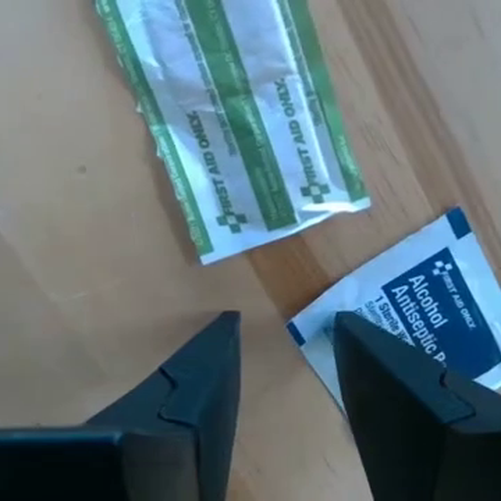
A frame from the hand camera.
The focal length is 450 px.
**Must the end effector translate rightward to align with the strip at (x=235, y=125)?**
no

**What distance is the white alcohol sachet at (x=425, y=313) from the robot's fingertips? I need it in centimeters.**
3.2

